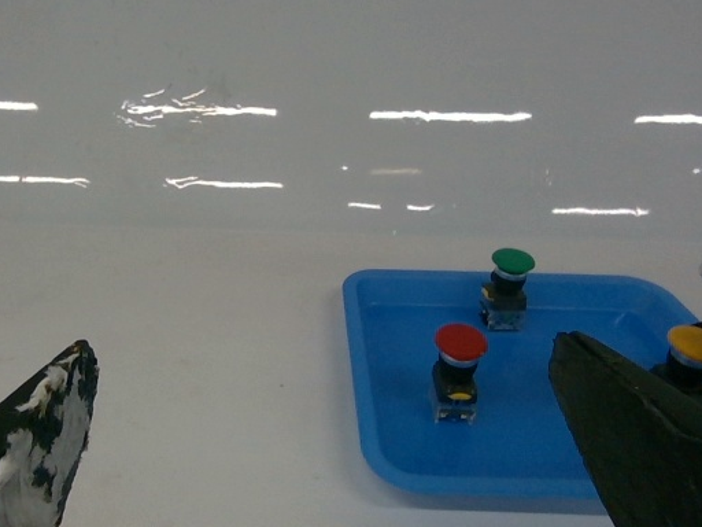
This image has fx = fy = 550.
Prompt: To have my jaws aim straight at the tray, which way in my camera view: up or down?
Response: down

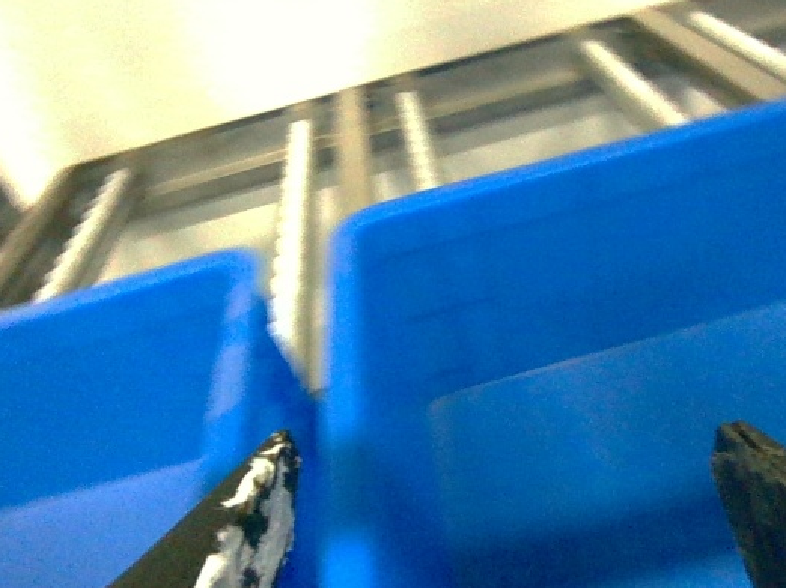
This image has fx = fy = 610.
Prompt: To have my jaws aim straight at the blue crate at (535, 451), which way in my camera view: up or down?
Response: down

